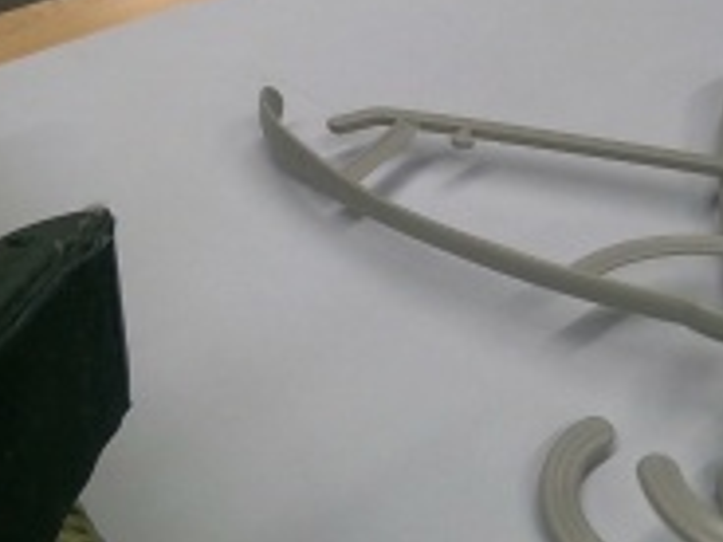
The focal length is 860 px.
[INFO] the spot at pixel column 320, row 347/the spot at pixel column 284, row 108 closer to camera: spot at pixel column 320, row 347
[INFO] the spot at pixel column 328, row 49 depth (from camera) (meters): 0.45
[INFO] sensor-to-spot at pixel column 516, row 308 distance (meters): 0.32
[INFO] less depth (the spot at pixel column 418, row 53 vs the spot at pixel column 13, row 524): spot at pixel column 13, row 524
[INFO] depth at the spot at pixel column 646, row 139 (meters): 0.38
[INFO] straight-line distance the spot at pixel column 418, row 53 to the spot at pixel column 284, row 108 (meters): 0.08
